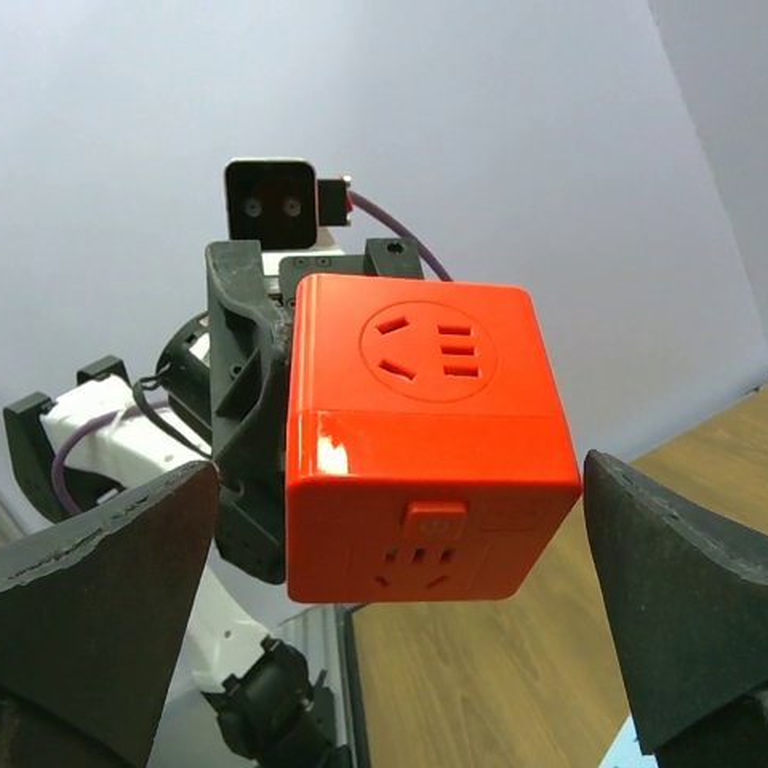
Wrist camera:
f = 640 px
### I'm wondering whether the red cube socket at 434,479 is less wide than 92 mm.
Yes

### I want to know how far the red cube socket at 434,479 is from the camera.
121 mm

